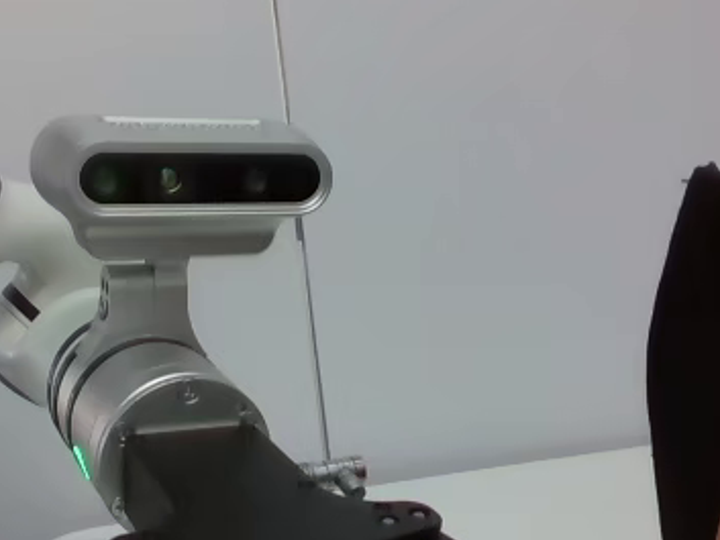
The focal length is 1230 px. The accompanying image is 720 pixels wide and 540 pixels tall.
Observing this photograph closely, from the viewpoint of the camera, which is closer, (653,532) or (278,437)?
(653,532)

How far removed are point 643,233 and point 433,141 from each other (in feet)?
0.51

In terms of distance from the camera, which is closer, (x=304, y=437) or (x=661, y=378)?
(x=661, y=378)

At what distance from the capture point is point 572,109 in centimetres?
80.7

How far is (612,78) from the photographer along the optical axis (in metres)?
0.81

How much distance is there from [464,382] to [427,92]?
0.621 feet

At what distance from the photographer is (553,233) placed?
81.5cm

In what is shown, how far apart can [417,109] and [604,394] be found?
0.23m

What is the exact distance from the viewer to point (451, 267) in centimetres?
80.3

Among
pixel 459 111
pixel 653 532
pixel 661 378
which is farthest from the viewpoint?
pixel 459 111

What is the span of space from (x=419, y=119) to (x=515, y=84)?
6.5 cm

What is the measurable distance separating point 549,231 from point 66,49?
0.33 m

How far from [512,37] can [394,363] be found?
0.22 meters

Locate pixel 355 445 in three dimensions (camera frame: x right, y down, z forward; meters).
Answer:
(-0.002, 0.115, 0.805)

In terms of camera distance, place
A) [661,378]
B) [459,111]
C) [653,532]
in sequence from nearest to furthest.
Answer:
[661,378], [653,532], [459,111]

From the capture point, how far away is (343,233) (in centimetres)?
78.4

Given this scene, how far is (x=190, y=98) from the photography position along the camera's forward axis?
0.75 metres

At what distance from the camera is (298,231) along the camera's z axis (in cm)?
77.6

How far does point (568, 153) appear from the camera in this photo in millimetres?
810

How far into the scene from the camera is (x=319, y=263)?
30.81 inches

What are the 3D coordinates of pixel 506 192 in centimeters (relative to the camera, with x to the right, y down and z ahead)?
(9.4, -4.9, 80.5)

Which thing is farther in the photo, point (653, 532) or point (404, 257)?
point (404, 257)

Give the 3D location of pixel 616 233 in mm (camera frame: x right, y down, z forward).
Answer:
(168, -24, 825)
